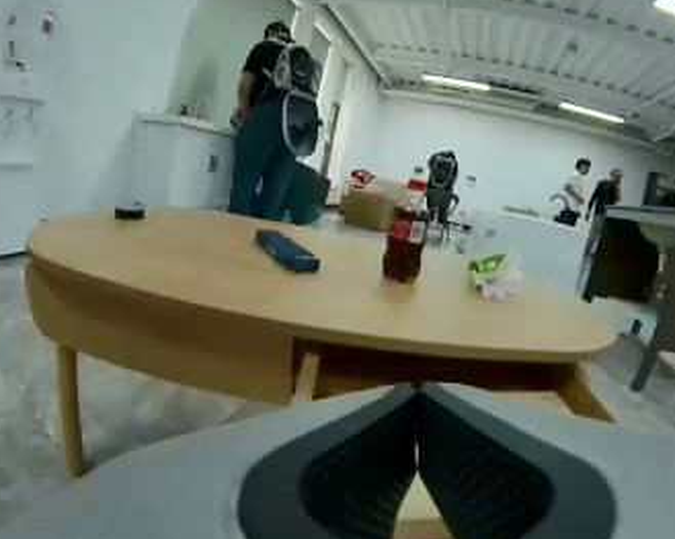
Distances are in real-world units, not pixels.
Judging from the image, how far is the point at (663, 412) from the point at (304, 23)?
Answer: 4.71 metres
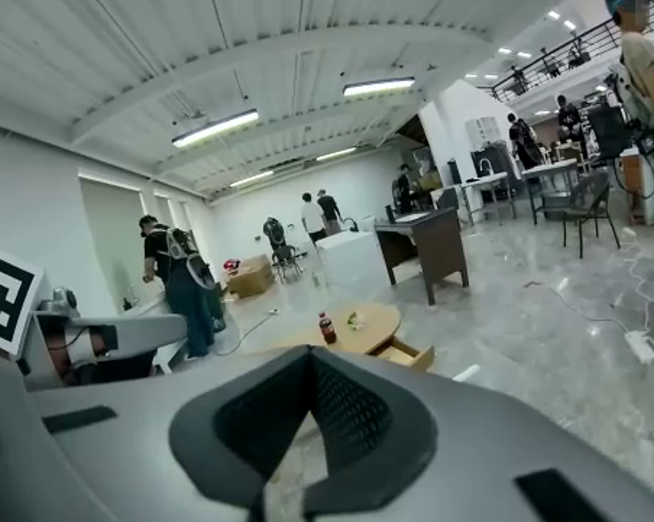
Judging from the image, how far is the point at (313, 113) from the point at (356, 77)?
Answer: 1.04 metres
